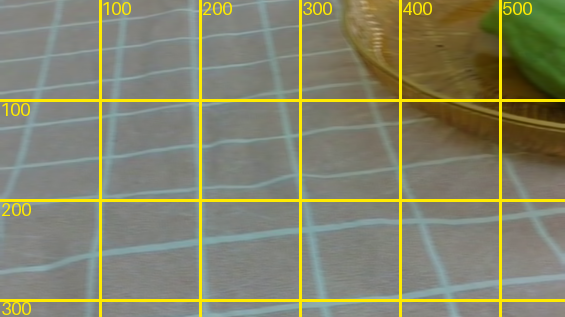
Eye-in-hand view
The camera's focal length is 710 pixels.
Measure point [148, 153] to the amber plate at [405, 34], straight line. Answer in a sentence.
Taking depth into account, point [148, 153] and the amber plate at [405, 34] are 172 millimeters apart.

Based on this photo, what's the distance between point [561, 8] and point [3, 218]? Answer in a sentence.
Point [561, 8] and point [3, 218] are 286 millimeters apart.

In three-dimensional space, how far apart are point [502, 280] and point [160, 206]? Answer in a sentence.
The straight-line distance between point [502, 280] and point [160, 206] is 150 millimeters.

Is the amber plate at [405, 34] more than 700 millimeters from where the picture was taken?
No

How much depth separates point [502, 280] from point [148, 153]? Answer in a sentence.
The camera's distance to point [148, 153] is greater than its distance to point [502, 280] by 74 millimeters.

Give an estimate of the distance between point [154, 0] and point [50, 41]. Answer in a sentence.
From point [154, 0] to point [50, 41] it is 81 millimeters.

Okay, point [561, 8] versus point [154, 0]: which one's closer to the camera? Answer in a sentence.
Of the two, point [561, 8] and point [154, 0], the one nearest the camera is point [561, 8].

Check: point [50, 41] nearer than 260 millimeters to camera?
No

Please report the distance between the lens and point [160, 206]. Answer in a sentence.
Judging by eye, point [160, 206] is 327 millimeters from the camera.

